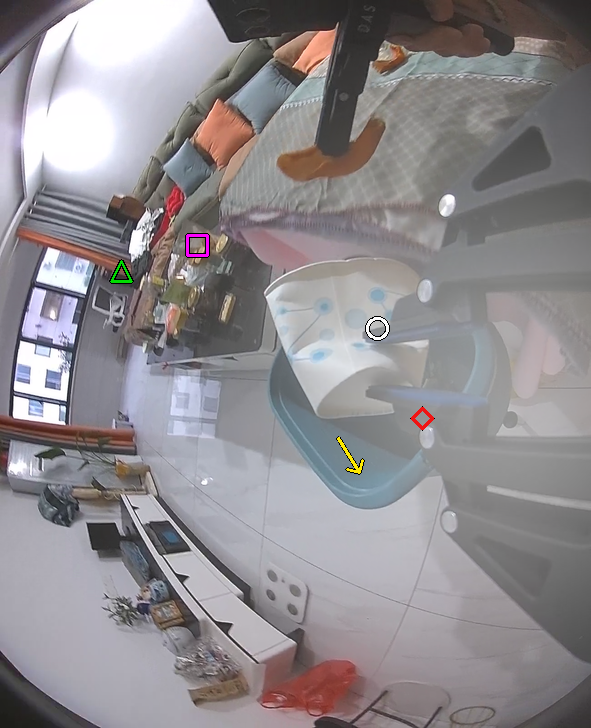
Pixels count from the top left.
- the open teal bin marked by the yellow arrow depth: 25.0 cm
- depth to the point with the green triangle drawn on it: 287.0 cm
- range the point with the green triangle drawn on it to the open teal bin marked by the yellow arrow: 374.4 cm
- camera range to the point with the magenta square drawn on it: 99.7 cm
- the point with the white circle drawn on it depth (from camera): 10.8 cm
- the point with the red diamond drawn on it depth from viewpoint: 8.3 cm
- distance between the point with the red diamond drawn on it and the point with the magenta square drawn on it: 113.2 cm
